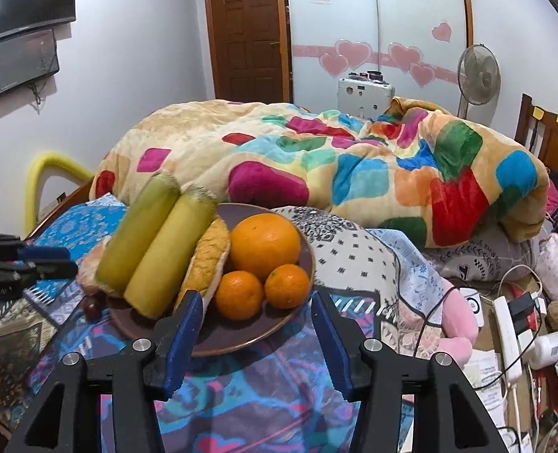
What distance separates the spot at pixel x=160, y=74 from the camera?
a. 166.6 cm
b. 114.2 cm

a

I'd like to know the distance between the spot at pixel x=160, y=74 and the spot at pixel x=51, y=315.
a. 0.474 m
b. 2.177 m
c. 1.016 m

b

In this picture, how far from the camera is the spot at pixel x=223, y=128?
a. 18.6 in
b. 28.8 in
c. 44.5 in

b

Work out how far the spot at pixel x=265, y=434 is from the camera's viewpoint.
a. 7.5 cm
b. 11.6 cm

b

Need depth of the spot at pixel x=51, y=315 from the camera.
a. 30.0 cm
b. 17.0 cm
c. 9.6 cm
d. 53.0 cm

b

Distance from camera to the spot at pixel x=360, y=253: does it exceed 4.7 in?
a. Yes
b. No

a

